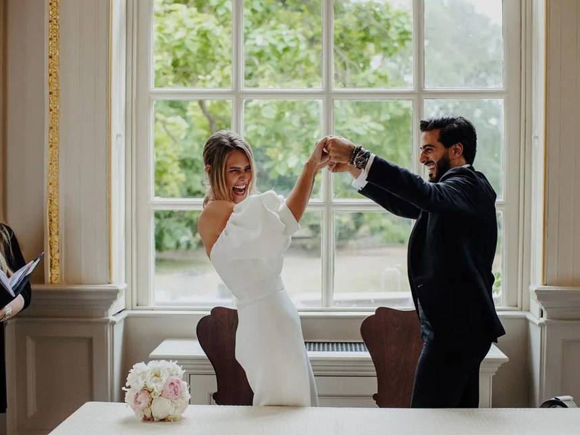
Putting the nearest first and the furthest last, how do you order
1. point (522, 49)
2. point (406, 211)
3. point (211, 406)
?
1. point (211, 406)
2. point (406, 211)
3. point (522, 49)

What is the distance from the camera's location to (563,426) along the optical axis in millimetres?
2069

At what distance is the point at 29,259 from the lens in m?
3.26

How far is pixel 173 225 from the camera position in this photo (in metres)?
3.51

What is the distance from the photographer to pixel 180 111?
3.49 m

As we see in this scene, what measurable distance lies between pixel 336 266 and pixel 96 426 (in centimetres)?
167

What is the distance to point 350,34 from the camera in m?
3.43

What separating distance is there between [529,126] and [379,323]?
1.23 metres

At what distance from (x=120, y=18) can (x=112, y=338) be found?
1.53 m

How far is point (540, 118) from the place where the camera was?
3178mm

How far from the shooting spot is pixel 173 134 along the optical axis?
11.5 feet

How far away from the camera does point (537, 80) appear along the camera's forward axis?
3.25 meters

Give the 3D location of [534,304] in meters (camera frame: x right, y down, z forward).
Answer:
(1.16, 0.42, 3.25)

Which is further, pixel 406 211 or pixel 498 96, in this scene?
pixel 498 96

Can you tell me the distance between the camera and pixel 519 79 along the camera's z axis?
11.1 ft

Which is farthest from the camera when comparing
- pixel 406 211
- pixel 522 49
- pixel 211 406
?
pixel 522 49

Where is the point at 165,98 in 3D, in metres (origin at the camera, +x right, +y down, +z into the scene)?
(-0.63, -0.60, 3.47)

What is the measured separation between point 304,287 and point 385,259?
17.0 inches

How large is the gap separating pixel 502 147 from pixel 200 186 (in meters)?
1.53

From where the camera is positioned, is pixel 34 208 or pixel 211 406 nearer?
pixel 211 406

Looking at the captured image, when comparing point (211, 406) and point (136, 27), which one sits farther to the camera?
point (136, 27)

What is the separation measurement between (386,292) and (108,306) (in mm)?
1359

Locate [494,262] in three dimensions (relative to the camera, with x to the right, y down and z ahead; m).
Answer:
(1.03, 0.23, 3.45)
